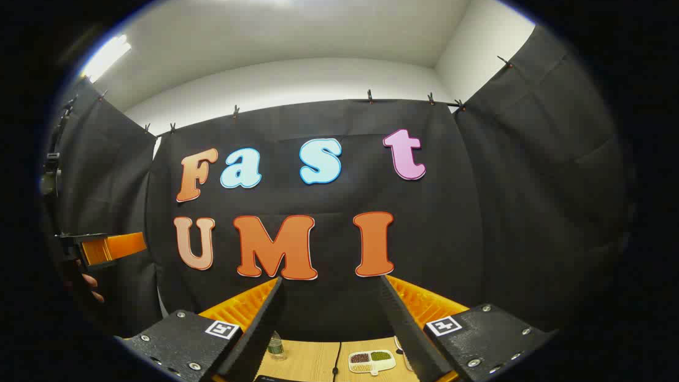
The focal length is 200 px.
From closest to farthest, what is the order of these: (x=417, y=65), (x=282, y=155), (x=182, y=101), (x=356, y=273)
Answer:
(x=356, y=273) → (x=282, y=155) → (x=182, y=101) → (x=417, y=65)

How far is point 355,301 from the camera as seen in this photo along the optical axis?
67.6 centimetres

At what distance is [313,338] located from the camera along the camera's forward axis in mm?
628

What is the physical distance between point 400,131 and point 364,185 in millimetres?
360

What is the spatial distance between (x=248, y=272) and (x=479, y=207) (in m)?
1.09

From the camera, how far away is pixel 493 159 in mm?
746

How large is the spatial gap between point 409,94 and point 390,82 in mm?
238

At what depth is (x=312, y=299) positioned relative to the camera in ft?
2.20

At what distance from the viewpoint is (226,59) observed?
1448mm

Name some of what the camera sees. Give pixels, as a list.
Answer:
- cable (335, 371)

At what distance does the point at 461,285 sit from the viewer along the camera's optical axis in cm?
68.7

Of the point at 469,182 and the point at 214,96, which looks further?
the point at 214,96

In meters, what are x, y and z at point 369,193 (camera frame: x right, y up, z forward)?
(0.120, -0.010, 0.771)

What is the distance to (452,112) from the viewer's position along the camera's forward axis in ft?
3.19

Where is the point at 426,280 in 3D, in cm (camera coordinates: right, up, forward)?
(37.7, -42.7, 69.9)

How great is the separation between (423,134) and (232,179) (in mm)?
923

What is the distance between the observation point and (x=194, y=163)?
787mm

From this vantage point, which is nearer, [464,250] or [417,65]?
[464,250]
